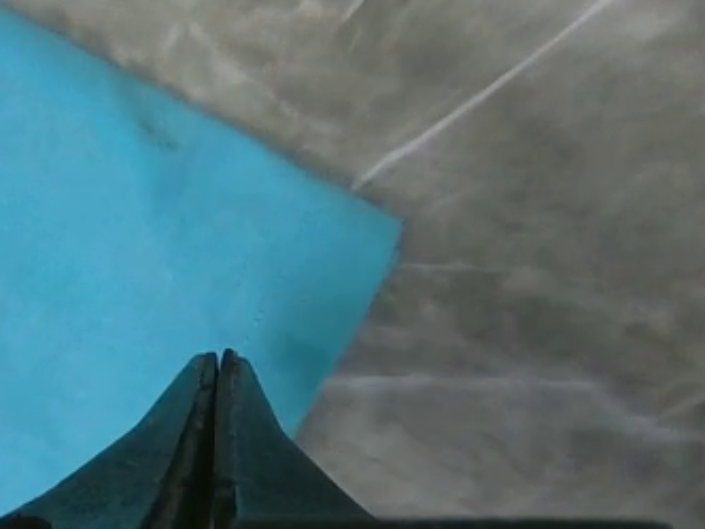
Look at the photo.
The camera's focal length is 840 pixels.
Q: Work out how far pixel (311, 487) is from the camera's viewpoint. Report lengths in m.
A: 0.087
Q: Work out how far pixel (442, 466) is from the camera's viewpoint. Report lengths in m.
A: 0.214
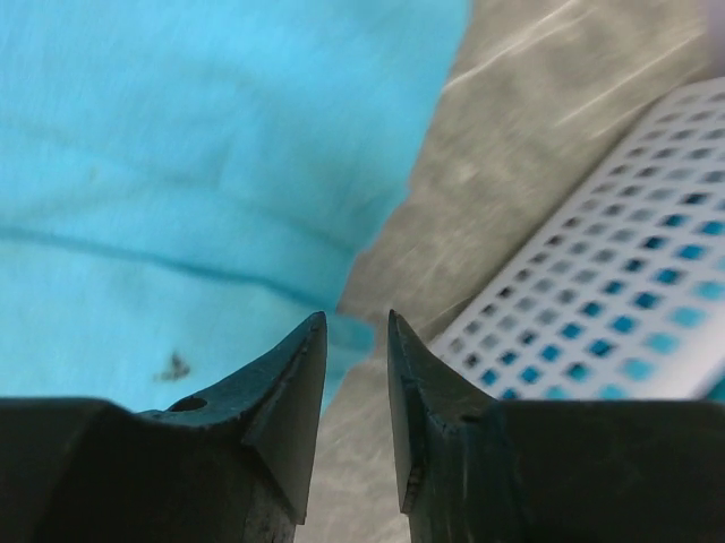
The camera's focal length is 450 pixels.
Q: Work out how far pixel (152, 102) is from the camera's viewpoint. Report lengths in m.
A: 0.124
Q: Work out how far pixel (238, 403) is from the camera's viewpoint. Report lengths in m.
A: 0.076
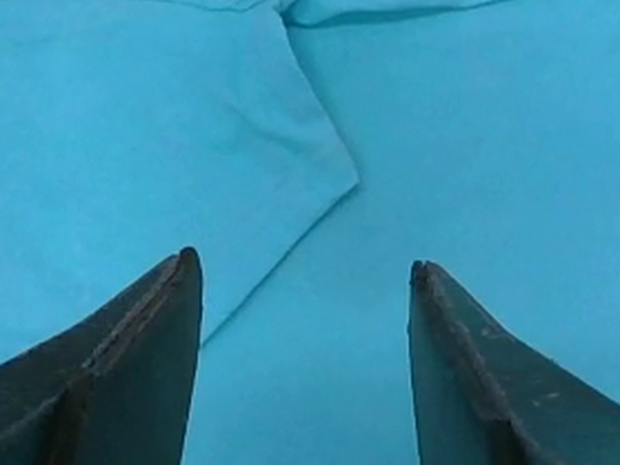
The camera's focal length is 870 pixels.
Q: Work out how far pixel (618, 54) is from the camera's viewpoint. Report lengths in m.
A: 0.360
Q: Work out how far pixel (498, 90) is from the camera's viewpoint. Report lengths in m.
A: 0.352
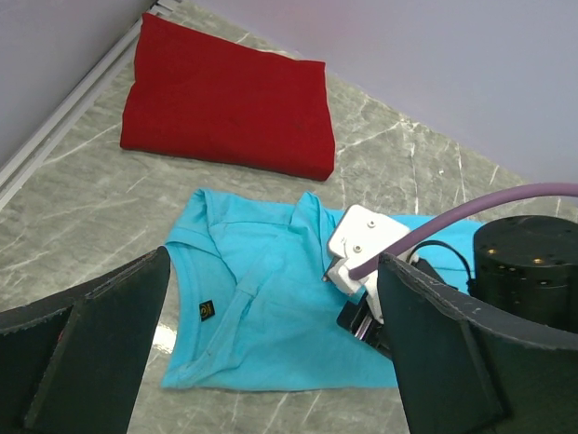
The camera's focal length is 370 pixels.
Q: Work out how far pixel (141, 401) is from the camera's viewpoint. Report lengths in m.
A: 0.329
Q: Work out how far pixel (358, 414) is from the camera's viewpoint. Report lengths in m.
A: 0.392
